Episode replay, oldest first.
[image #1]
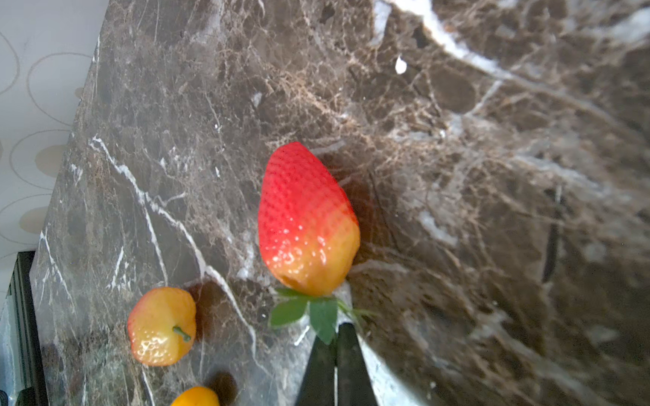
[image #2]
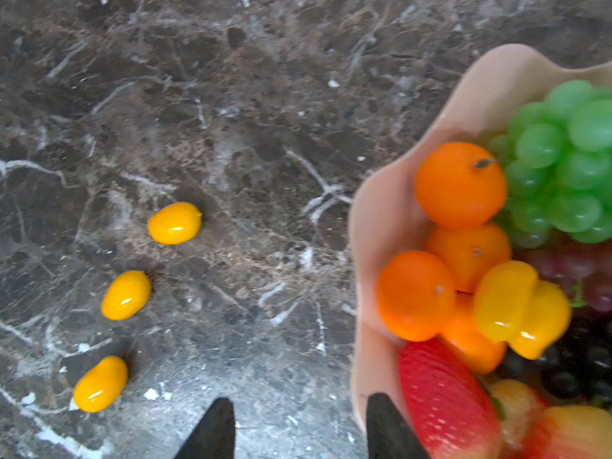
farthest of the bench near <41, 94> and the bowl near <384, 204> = The bench.
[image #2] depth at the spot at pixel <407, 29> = 23.6 centimeters.
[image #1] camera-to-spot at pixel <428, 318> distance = 9.0 centimeters.
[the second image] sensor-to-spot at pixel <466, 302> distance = 17.6 centimeters.
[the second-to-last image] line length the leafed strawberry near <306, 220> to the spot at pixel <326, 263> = 1.6 centimeters.
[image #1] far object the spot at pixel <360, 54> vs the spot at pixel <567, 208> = The spot at pixel <360, 54>.
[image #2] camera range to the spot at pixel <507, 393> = 16.9 centimeters.
